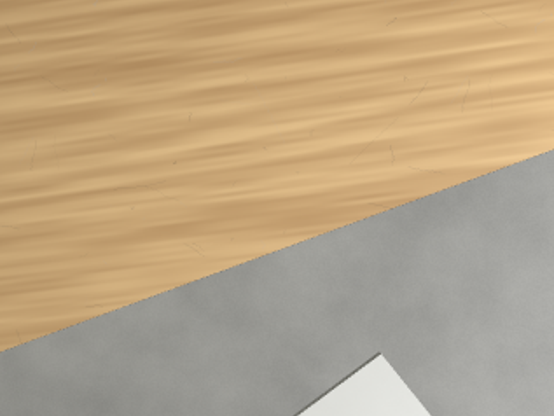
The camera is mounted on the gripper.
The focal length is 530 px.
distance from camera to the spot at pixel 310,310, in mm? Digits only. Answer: 241
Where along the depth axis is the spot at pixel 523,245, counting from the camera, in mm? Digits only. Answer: 251
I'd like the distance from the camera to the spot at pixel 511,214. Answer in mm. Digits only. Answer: 250
